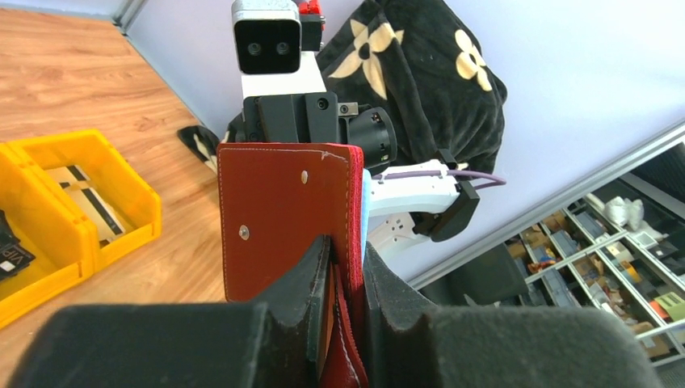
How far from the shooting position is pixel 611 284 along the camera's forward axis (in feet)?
13.67

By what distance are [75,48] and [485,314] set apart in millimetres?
905

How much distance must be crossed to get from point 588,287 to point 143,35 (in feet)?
16.89

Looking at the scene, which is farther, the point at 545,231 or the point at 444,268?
the point at 545,231

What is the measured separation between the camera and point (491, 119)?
665 millimetres

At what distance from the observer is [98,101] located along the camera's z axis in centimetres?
64.9

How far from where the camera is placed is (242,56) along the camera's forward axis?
0.23 m

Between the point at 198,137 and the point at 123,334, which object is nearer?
the point at 123,334

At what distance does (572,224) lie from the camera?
4993 mm

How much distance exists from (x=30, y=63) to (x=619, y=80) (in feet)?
3.63

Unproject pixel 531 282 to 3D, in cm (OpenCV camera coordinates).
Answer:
(252.3, 117.2, 478.8)

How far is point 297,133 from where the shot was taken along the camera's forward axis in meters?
0.22

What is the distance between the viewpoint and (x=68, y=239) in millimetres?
419

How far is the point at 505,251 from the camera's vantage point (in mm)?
2631

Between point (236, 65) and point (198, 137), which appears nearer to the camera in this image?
point (198, 137)

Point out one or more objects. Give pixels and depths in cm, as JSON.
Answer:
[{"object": "red outer cover", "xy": [283, 213], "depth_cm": 15.1}]

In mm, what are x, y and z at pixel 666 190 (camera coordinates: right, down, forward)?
(4108, -94, 4447)

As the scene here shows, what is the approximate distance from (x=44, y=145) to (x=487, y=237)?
0.89 metres
